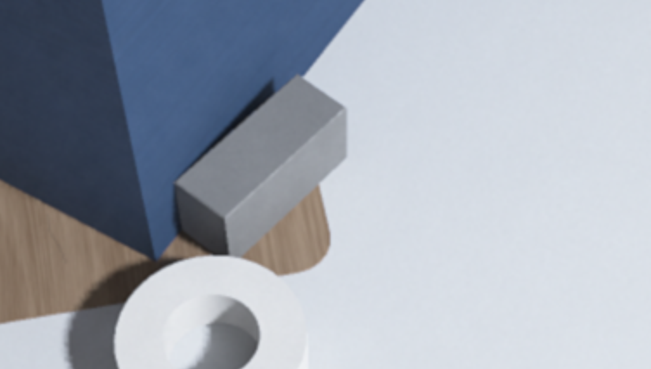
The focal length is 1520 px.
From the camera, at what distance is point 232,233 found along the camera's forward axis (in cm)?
52.3

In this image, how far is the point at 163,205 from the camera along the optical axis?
52.3 centimetres

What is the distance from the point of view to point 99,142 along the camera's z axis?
49.4 cm

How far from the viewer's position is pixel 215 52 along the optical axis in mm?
507

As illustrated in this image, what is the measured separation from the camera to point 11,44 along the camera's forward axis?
477 millimetres

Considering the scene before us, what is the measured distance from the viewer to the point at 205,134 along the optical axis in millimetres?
528

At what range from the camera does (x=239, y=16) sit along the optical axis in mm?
512
